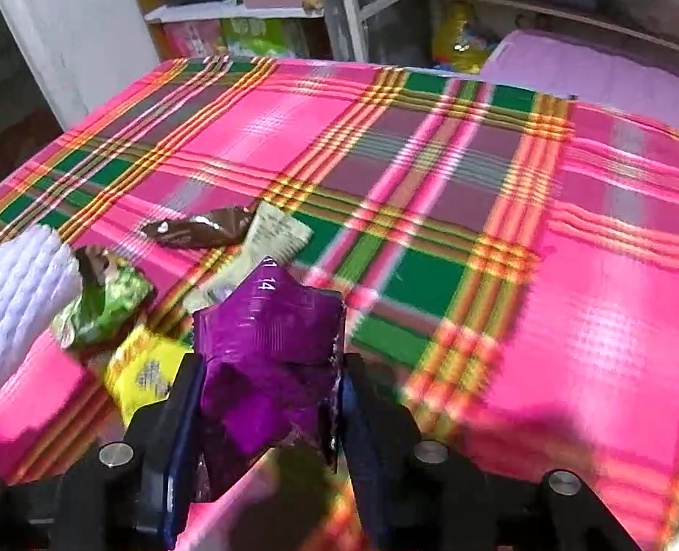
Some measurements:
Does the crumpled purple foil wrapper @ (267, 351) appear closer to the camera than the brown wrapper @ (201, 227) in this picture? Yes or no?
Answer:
Yes
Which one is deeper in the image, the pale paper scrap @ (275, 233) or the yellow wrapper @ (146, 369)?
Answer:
The pale paper scrap
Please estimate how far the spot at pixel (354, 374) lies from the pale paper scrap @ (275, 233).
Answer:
0.145 m
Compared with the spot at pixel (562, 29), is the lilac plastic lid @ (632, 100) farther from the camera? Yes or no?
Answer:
No
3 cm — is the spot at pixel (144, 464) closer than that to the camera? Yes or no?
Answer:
No
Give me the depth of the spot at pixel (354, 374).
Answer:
0.111 m
